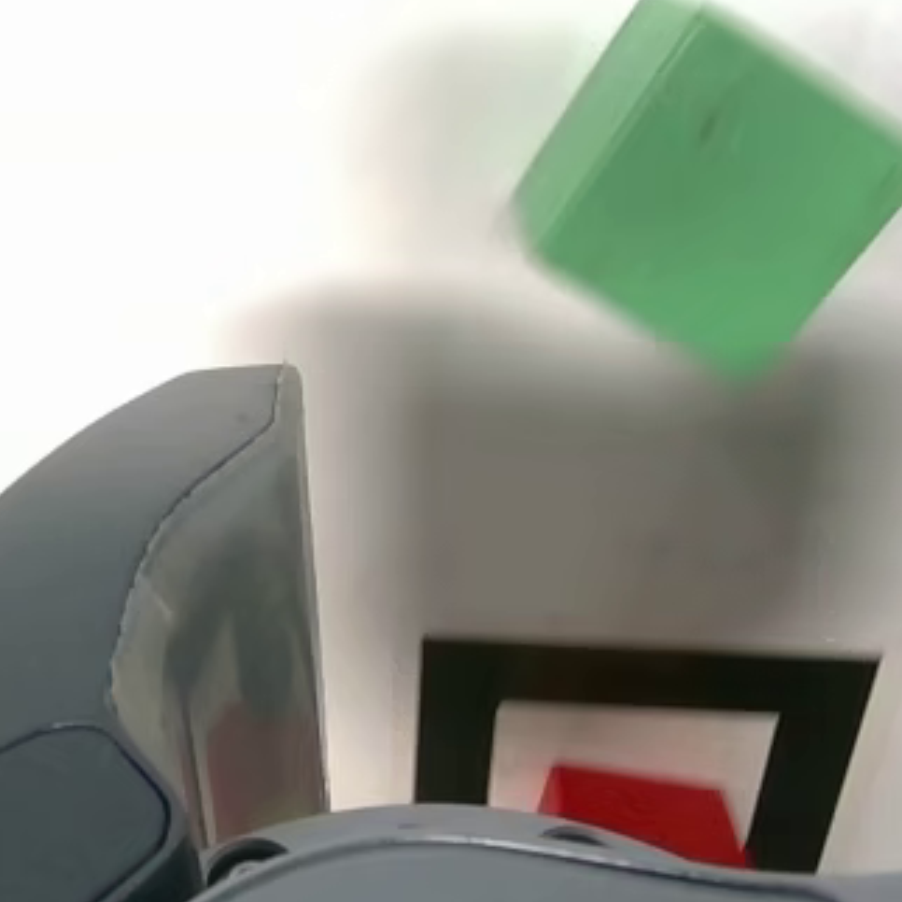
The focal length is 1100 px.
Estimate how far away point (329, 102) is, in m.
0.190
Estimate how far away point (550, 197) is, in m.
0.166
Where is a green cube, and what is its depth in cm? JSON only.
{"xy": [710, 180], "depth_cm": 15.1}
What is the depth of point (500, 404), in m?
0.213
